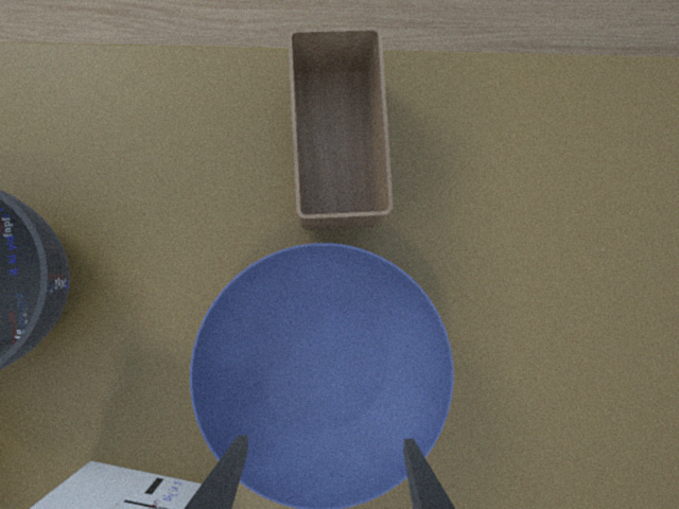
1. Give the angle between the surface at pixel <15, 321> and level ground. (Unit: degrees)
0 deg
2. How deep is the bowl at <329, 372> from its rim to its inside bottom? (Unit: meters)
0.05 m
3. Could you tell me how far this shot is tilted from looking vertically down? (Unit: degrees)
5 deg
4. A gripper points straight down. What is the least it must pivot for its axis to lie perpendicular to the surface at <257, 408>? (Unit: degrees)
28 deg
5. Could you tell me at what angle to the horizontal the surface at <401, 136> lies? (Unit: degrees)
0 deg
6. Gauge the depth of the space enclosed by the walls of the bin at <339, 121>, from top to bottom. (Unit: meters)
0.06 m
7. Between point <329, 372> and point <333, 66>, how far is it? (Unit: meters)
0.23 m
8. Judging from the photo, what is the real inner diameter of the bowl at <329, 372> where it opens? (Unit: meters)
0.17 m
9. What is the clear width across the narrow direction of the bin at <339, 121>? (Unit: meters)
0.06 m
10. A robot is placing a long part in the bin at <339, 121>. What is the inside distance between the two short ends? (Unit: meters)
0.12 m
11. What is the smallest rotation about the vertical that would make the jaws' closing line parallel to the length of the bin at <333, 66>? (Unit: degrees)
86 deg
